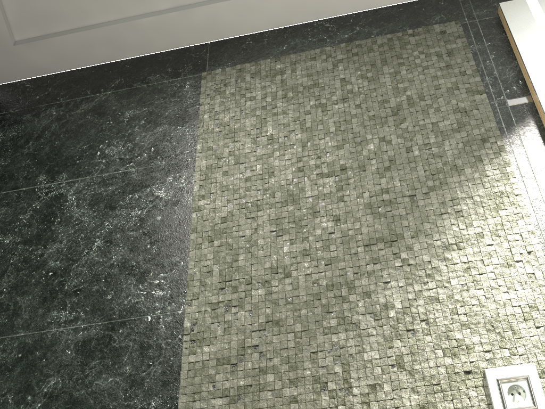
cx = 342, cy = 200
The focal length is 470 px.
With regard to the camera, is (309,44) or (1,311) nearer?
(1,311)

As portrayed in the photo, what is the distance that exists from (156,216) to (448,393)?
3.51 ft

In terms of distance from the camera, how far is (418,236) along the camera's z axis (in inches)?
54.2

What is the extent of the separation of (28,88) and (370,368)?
6.22 feet

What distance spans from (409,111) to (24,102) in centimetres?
164

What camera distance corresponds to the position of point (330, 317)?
1297mm

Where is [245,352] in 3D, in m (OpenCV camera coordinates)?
(-0.27, 0.42, 1.29)

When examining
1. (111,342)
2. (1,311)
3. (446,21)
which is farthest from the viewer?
(446,21)

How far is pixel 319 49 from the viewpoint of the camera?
1842 mm

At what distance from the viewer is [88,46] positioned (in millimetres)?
1948

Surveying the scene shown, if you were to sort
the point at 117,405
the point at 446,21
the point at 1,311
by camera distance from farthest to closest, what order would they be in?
the point at 446,21 → the point at 1,311 → the point at 117,405

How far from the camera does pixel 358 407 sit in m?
1.17

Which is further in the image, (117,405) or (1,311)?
(1,311)

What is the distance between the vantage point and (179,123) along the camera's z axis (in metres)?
1.77

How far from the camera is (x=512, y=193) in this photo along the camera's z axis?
139 cm

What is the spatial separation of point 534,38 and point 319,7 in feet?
2.75

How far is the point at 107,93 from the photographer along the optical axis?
6.31 ft

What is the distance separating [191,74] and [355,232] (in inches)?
40.0

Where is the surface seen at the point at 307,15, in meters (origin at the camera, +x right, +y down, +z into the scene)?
(-0.14, -0.76, 1.92)

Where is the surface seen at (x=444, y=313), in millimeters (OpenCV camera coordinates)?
(275, 302, 1250)

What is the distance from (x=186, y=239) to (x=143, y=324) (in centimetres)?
28

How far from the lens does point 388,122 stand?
1.60m
